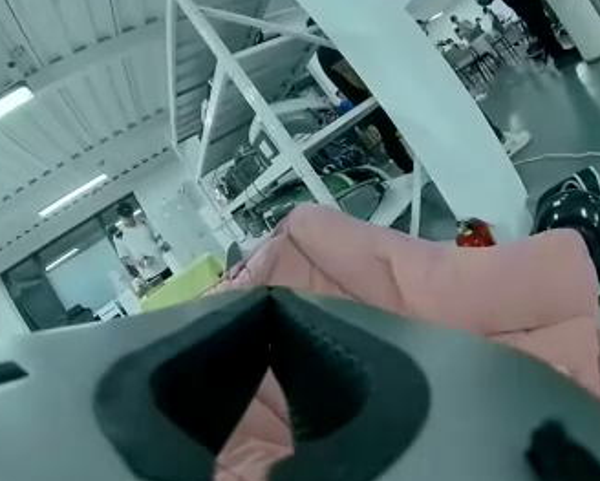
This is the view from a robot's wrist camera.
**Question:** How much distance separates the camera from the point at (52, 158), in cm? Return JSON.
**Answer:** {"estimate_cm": 278.5}

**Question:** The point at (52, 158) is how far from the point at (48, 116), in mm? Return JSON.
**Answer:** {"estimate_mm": 993}

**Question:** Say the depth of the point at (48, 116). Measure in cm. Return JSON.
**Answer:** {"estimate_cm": 206.5}

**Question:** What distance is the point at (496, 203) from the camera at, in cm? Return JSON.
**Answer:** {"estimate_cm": 101.7}

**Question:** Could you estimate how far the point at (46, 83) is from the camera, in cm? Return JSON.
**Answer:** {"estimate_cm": 151.0}

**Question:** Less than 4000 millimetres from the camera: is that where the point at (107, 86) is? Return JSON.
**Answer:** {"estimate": true}

